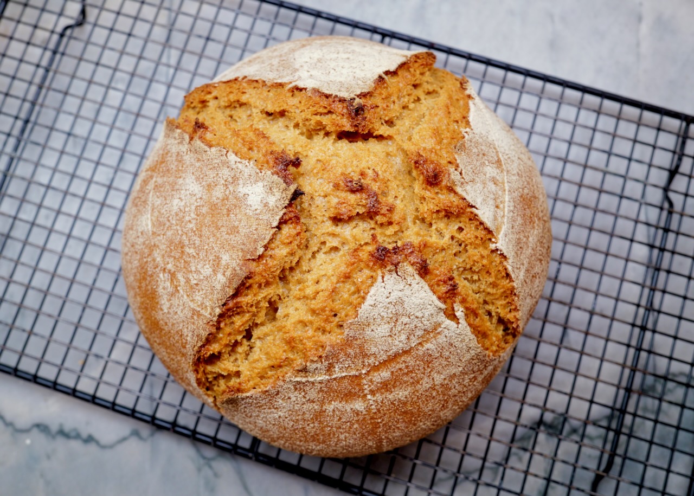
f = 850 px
will need to grip the sourdough loaf @ (337, 245), how wide is it
Report lengths in meters.
0.22

